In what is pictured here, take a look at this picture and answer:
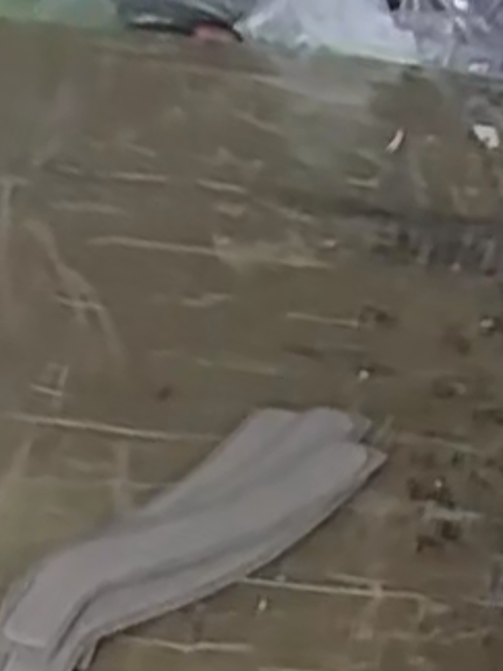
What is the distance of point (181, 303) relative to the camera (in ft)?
1.975

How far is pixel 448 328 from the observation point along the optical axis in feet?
1.926

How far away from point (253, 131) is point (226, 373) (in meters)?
0.181

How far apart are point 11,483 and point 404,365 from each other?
0.579 ft

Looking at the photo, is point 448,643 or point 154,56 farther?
point 154,56

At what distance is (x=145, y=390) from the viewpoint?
566 millimetres

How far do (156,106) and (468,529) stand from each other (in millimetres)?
317

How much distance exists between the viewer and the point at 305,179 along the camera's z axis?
2.210ft

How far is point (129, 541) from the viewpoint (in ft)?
1.610

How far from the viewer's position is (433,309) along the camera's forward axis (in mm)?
593

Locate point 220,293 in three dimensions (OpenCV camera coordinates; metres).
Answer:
(-0.014, -0.020, 0.605)

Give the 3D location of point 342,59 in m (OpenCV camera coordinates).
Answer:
(0.053, -0.159, 0.743)

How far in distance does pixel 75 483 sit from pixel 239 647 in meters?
0.103

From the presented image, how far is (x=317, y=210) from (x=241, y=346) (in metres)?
0.107

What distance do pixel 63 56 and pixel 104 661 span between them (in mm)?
384

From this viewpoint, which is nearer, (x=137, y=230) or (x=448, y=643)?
(x=448, y=643)

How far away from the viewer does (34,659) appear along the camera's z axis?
454 mm

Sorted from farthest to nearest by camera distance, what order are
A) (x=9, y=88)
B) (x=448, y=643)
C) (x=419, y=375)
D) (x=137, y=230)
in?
(x=9, y=88) > (x=137, y=230) > (x=419, y=375) > (x=448, y=643)

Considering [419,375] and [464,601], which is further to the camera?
[419,375]

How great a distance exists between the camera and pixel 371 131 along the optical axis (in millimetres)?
701

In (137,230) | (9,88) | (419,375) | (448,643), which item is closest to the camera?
(448,643)

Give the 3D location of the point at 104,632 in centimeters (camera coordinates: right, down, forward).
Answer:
(-5.4, 10.9, 47.0)

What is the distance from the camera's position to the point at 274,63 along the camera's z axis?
2.457 feet
